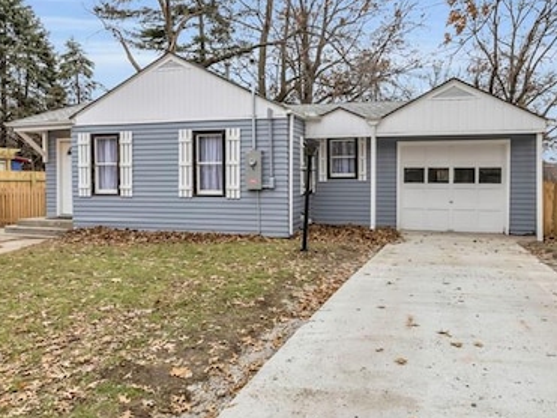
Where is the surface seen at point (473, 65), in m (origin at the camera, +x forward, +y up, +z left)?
(21.74, 6.63, -9.03)

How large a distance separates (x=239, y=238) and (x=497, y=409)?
27.8 feet

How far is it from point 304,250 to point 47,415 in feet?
21.4

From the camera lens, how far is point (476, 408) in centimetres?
319

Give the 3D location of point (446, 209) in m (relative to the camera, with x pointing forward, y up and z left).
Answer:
(12.72, -0.01, -4.49)

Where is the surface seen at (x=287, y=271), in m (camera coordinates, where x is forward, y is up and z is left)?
(7.75, -0.97, -0.16)

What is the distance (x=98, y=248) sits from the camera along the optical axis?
33.3 feet

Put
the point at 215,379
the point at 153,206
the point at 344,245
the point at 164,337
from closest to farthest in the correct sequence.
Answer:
1. the point at 215,379
2. the point at 164,337
3. the point at 344,245
4. the point at 153,206

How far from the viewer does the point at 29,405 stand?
3.49 meters

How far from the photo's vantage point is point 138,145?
12317 millimetres

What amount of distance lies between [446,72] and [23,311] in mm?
24636

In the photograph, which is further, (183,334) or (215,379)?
(183,334)

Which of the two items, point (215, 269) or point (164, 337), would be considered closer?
point (164, 337)

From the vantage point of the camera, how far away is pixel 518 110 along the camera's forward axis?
428 inches

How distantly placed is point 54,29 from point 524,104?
3064 cm

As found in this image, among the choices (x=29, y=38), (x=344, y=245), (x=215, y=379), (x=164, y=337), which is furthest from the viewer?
(x=29, y=38)

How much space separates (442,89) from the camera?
1144 cm

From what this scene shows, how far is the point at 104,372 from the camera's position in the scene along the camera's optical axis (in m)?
4.01

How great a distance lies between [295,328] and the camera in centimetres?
512

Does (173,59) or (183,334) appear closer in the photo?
(183,334)

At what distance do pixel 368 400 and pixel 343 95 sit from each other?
824 inches

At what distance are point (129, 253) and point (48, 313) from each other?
394cm

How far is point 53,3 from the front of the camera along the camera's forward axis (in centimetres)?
2609
